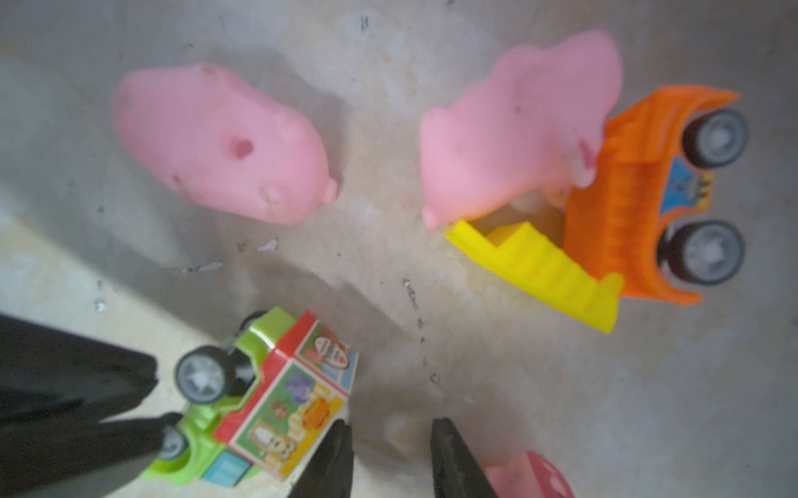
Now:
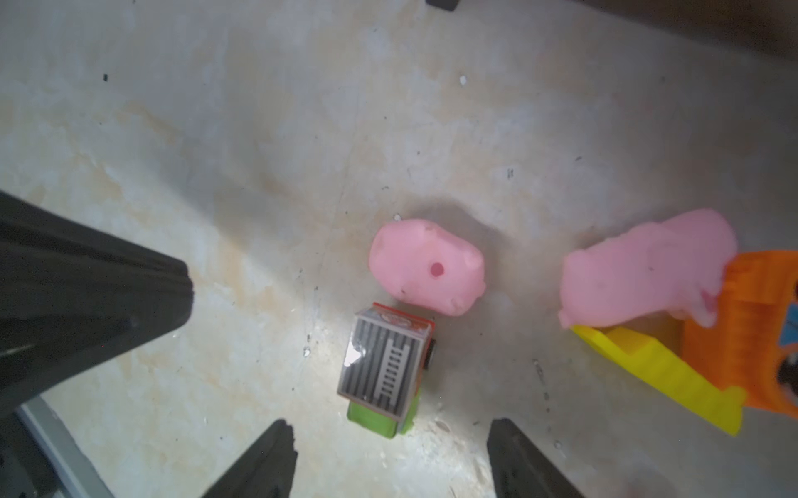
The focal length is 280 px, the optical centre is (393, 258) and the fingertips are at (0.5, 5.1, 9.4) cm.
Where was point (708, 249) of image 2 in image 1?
[591, 80]
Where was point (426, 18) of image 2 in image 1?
out of view
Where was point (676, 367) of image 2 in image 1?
[550, 256]
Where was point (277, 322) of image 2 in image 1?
[46, 267]
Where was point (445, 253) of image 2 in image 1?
[247, 117]
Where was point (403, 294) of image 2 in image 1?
[178, 183]
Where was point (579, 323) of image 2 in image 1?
[444, 217]
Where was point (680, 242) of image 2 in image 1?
[558, 67]
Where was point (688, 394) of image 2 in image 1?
[563, 290]
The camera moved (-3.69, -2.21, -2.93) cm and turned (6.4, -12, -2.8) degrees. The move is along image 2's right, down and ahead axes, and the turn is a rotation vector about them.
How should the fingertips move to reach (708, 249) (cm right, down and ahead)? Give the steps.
Match in image 1: (591, 80)
Lens distortion: small
With the camera's turn undone = (591, 80) rotated by (-6.4, 12, 2.8) degrees = (687, 104)
Shift in y = 104 - 249 = -145 px
Pixels from centre = 104 - 258 = -154 px
Depth = (focal length * move down - pixels from centre * move ahead) / shift = (280 * (-2.21) - (-154) * (-2.93)) / (-145) = (-618.8 - 451.22) / (-145) = -1070.02 / (-145) = 7.4 cm
Right of the camera = (x - centre x) * depth / focal length = (708 - 393) * 7.4 / 280 = 8.3 cm
Down from the camera = (y - centre y) * depth / focal length = (249 - 258) * 7.4 / 280 = -0.2 cm
From the fingertips = (right, down, depth) - fingertips = (8.3, -0.2, 7.4) - (0.5, 5.1, 9.4) = (7.8, -5.3, -2.0) cm
Between the fingers? no
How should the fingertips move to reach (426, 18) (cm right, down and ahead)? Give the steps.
Match in image 1: out of view, so can't triangulate
Depth: about 12.9 cm
Right of the camera: about 1.5 cm
Down from the camera: about -10.4 cm
From the fingertips = (right, down, depth) - fingertips = (1.5, -10.4, 12.9) - (0.5, 5.1, 9.4) = (1.0, -15.5, 3.5) cm
Between the fingers? no
